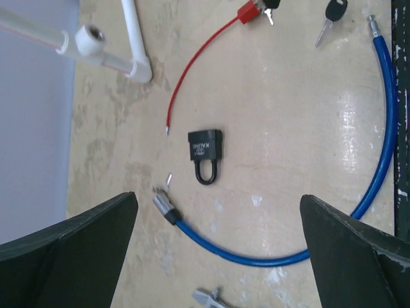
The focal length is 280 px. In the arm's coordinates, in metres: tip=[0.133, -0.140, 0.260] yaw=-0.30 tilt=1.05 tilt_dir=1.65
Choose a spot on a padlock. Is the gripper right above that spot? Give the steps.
Padlock: at (205, 154)
Spot straight below the gripper: (328, 191)
Offset right in the picture ~ -0.182 m
Offset up in the picture ~ 0.057 m
Picture right, in the arm's axes = (cos(yaw), sin(yaw)) = (cos(-0.30), sin(-0.30)) = (0.955, -0.296)
Picture up, in the arm's axes = (-sin(yaw), cos(yaw)) = (0.296, 0.955)
Move = offset right * picture right + offset up * picture up = -0.182 * (0.955, -0.296) + 0.057 * (0.296, 0.955) = (-0.157, 0.108) m
New position = tip + move = (0.133, -0.140) + (-0.157, 0.108) = (-0.024, -0.032) m
Length of the move = sqrt((-0.157)**2 + 0.108**2) = 0.191 m
Lined up (within 0.02 m)? 0.191 >= 0.02, so no
